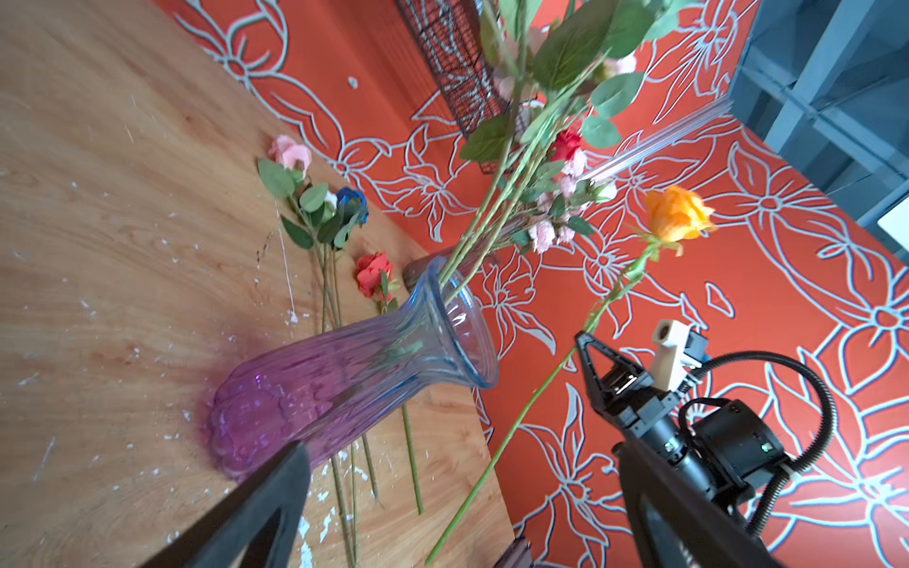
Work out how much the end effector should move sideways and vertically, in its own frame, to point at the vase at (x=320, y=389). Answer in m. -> left 0.103 meters and down 0.090 meters
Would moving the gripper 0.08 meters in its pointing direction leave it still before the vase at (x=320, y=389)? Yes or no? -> yes
